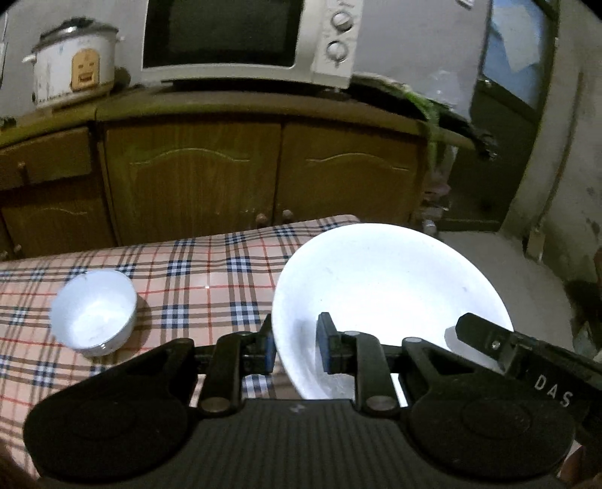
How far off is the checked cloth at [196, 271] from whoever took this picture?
0.436 metres
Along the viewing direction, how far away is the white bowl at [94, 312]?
0.310 metres
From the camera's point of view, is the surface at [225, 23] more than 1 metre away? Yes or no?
no
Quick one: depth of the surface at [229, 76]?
0.490 metres
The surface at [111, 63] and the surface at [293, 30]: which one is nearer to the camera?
the surface at [293, 30]
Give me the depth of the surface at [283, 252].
0.513 metres
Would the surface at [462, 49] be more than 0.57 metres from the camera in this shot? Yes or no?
yes
